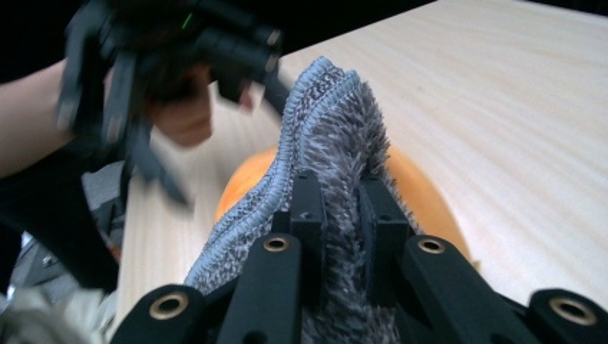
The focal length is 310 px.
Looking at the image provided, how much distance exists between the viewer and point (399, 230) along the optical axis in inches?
2.84

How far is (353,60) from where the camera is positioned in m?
0.441

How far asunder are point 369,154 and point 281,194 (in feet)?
0.103

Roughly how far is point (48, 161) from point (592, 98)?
1.807ft

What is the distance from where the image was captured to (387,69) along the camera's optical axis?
1.321 ft

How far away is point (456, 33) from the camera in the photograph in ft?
1.430

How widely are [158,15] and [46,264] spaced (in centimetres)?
143.5

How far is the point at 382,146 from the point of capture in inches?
4.21

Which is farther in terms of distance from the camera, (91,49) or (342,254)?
(91,49)

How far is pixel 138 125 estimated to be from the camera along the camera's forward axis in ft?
0.498

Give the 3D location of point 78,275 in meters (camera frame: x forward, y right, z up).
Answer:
(0.435, -0.317, -0.145)

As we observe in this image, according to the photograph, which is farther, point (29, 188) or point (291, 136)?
point (29, 188)

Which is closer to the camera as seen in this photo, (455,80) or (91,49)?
(91,49)

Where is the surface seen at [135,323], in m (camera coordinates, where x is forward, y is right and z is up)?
(0.053, -0.029, -0.026)

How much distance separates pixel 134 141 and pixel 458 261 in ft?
0.461

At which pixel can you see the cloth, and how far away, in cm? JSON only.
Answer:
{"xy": [337, 136], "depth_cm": 9.8}

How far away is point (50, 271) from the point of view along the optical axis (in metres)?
1.174

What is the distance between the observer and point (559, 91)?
0.301 metres
